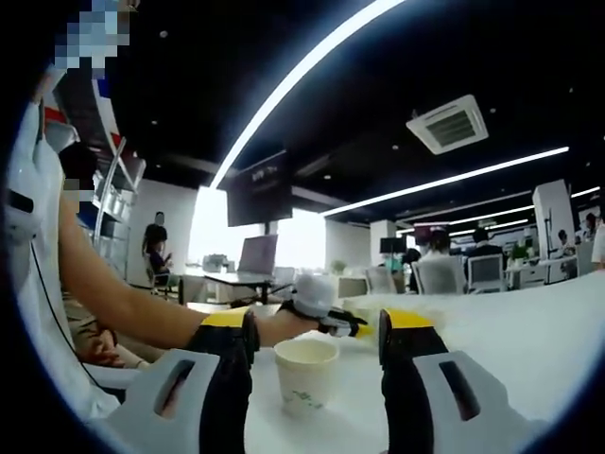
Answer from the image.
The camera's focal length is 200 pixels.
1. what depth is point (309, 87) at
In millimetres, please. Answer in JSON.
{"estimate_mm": 2058}
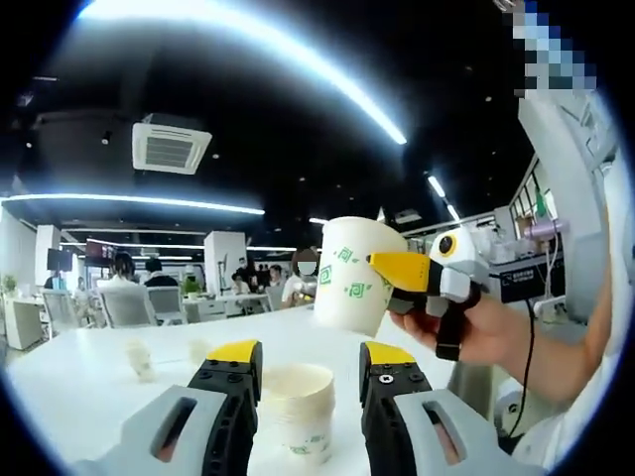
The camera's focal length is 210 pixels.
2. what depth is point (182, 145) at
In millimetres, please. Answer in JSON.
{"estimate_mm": 1733}
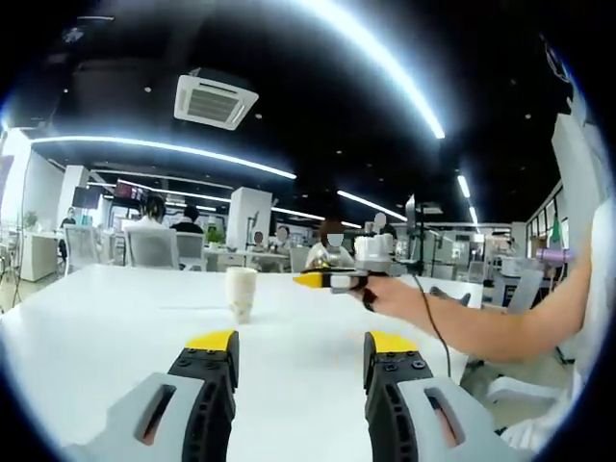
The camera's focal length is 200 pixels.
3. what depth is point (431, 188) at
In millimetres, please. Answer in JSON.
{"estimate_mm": 3921}
